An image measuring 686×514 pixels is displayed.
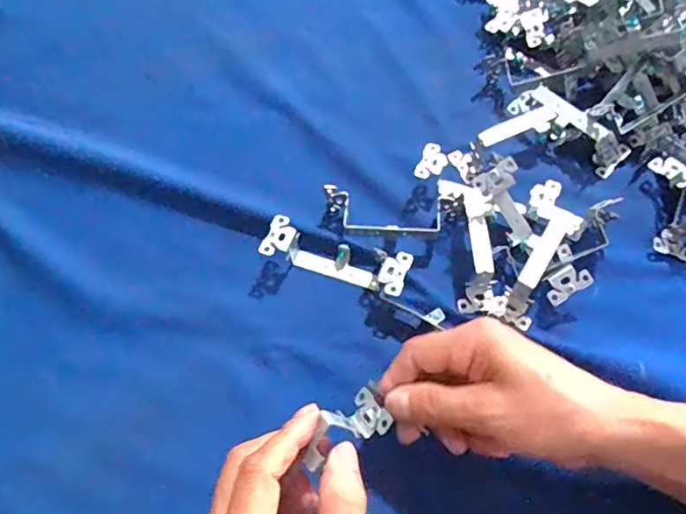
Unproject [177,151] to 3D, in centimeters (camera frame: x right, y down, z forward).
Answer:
(-13.7, -8.8, 46.0)

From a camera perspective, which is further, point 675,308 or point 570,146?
point 570,146

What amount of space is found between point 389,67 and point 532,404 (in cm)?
33.3

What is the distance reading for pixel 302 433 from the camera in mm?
283

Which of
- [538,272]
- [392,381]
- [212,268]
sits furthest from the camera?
[212,268]

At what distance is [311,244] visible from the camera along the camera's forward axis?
415mm

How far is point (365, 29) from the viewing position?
0.509m

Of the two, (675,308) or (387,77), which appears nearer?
(675,308)

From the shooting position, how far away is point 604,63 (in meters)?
0.426

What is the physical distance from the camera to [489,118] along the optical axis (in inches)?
18.01

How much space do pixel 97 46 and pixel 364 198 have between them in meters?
0.300

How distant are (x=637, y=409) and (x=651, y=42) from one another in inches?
11.59

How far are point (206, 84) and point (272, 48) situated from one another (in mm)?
69

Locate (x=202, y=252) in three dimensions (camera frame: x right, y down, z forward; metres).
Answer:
(-0.106, -0.003, 0.420)

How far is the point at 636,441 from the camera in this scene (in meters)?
0.271

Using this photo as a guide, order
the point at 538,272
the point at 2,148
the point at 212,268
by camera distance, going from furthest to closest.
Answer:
the point at 2,148, the point at 212,268, the point at 538,272

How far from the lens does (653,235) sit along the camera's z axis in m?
0.393

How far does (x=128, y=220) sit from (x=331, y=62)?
0.738 feet

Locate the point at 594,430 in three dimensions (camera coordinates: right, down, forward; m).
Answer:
(0.131, 0.091, 0.273)

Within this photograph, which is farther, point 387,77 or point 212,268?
point 387,77

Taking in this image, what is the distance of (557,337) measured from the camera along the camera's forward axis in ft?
1.208

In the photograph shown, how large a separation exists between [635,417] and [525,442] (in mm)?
61

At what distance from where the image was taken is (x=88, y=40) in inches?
20.82
